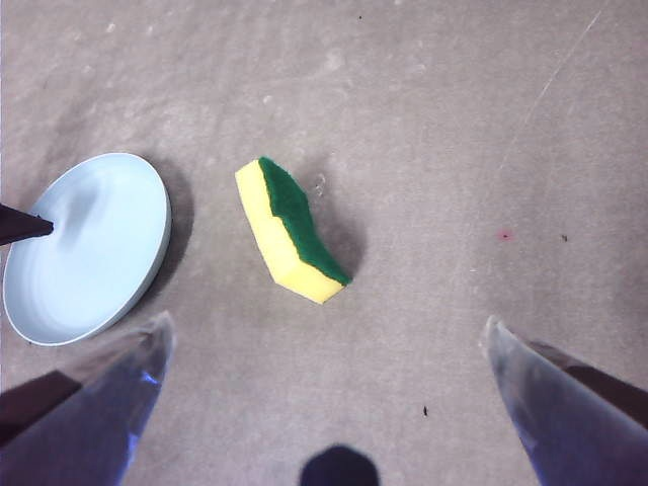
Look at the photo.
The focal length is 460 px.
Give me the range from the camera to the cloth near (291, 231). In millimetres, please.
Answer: 313
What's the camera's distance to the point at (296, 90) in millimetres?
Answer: 448
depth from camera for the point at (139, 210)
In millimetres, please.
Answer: 456
